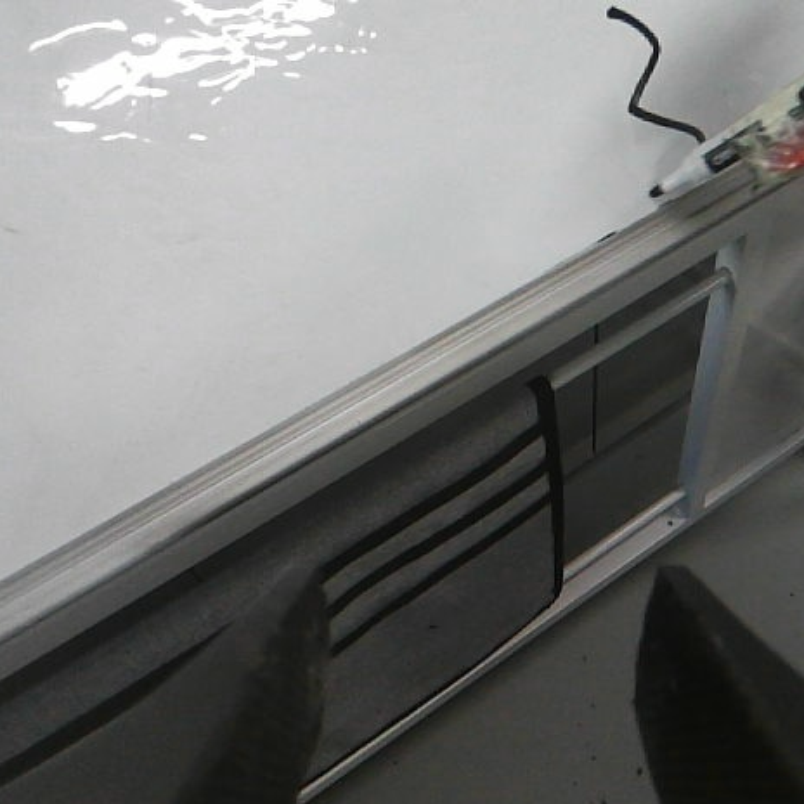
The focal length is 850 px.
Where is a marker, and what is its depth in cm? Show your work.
Position in the image: (714, 156)
Opposite edges: (650, 195), (732, 145)
Apparent span = √((732 - 650)² + (195 - 145)²) = 96 px
True span ≈ 4.3 cm
Distance = focal length × true span / apparent span = 850 × 4.3 / 96 = 38.1 cm
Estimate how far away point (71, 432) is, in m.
0.294
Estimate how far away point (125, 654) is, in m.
0.402
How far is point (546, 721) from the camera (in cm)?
105.5
